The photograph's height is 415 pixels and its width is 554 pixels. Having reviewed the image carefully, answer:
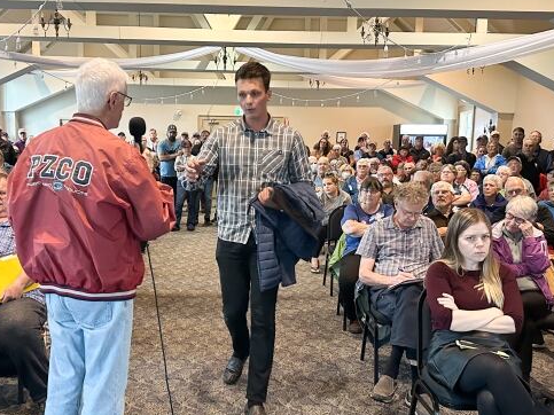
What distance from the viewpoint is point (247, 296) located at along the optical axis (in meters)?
2.76

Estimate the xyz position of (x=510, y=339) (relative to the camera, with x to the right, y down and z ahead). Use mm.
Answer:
(1072, 610, 2817)

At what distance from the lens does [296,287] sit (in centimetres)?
519

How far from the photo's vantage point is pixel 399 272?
10.3 feet

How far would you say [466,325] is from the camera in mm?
2280

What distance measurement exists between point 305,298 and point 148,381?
1961 millimetres

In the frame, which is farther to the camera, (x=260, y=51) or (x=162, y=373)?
(x=260, y=51)

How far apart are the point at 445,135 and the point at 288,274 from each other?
15401 mm

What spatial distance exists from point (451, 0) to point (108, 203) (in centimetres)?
628

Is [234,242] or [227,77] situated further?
[227,77]

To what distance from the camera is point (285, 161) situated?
259 centimetres

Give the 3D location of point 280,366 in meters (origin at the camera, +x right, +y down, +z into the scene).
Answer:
(0.02, 0.89, 3.39)

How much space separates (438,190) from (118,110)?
110 inches

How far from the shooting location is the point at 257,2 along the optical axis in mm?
6973

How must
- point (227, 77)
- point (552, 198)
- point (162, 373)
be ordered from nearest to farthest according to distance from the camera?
point (162, 373), point (552, 198), point (227, 77)

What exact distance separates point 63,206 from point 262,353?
122cm

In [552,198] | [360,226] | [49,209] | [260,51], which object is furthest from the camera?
[260,51]

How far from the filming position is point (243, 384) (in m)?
3.10

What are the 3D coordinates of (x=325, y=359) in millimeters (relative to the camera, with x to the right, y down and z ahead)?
(278, 884, 3518)

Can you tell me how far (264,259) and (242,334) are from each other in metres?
0.64

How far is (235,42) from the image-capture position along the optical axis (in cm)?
951

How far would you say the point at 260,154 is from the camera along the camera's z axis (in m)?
2.58

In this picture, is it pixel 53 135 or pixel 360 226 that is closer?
pixel 53 135
